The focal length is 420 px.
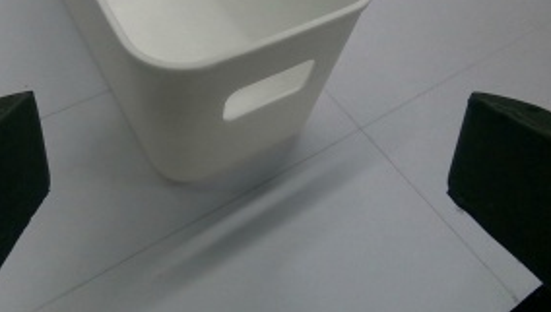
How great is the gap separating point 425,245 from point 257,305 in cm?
8.7

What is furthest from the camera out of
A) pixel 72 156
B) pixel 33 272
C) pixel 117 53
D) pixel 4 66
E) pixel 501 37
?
pixel 501 37

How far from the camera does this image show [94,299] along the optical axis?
0.572ft

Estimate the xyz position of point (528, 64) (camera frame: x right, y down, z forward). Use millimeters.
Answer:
(159, -58, 287)

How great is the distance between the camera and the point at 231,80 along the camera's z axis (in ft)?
0.459

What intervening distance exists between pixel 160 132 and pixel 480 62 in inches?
8.55

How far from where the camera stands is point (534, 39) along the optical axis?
0.301 m

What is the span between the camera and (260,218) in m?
0.206

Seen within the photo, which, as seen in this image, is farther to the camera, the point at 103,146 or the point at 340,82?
the point at 340,82

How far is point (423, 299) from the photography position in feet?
0.655

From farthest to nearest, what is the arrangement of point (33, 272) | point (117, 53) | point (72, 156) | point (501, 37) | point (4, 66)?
point (501, 37) → point (4, 66) → point (72, 156) → point (33, 272) → point (117, 53)

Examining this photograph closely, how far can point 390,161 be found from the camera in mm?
234

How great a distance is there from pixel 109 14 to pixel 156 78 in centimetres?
2.7

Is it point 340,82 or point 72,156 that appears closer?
point 72,156

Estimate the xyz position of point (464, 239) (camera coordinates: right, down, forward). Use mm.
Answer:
(90, 40, 218)

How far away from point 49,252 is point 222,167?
0.089 m

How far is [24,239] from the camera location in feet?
0.592

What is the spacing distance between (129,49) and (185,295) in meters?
0.111

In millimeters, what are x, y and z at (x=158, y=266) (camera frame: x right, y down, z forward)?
(-53, 50, 186)

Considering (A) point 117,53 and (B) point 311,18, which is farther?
(B) point 311,18

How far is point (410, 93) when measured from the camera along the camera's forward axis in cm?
26.0

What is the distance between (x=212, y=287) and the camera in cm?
18.6

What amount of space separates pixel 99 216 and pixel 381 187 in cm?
14.1
